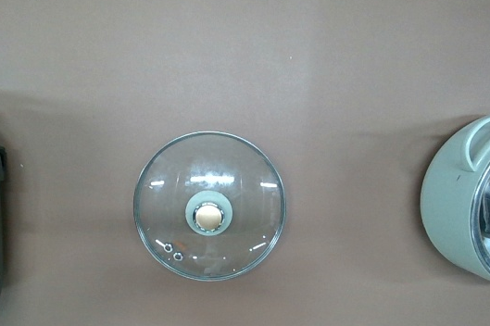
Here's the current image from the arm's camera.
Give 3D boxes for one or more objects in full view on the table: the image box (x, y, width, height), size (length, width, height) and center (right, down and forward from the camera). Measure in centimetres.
- glass pot lid: [133, 132, 152, 149]; [23.1, 23.1, 6.1]; [-5.2, 7.4, 53.1] cm

